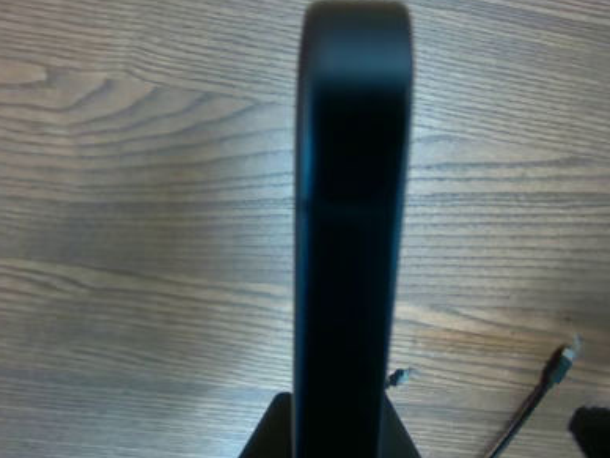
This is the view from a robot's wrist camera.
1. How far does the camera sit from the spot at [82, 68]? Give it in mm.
325 millimeters
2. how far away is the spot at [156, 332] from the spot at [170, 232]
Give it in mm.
68 millimeters
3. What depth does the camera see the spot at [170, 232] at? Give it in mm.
338 millimeters
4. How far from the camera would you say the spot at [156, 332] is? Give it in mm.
342 millimeters
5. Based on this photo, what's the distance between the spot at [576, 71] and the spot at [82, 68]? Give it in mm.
336 millimeters
